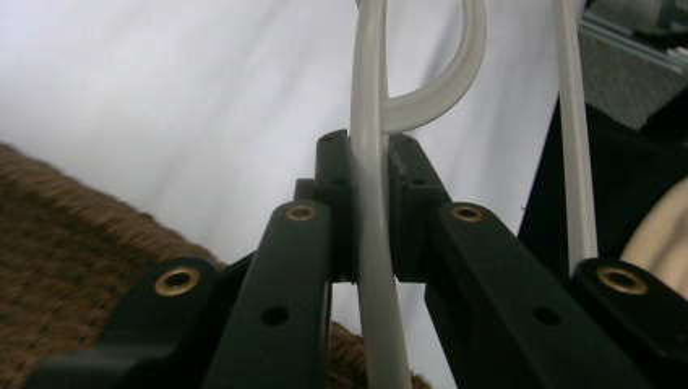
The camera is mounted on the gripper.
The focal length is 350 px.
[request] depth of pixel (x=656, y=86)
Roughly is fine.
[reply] approx. 121 centimeters
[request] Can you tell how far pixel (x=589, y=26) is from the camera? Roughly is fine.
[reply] approx. 126 centimeters
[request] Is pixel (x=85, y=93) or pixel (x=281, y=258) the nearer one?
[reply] pixel (x=281, y=258)
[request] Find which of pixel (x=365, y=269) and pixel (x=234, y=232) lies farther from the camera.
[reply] pixel (x=234, y=232)
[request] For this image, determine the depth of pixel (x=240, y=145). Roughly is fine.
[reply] approx. 28 centimeters
